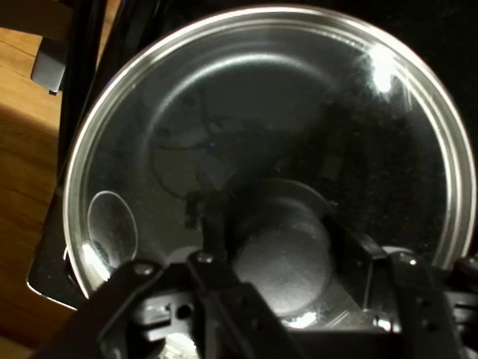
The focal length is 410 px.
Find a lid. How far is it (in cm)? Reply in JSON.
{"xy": [278, 92], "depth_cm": 19.7}
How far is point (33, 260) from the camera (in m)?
0.321
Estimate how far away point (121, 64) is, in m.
0.280
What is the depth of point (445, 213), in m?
0.196
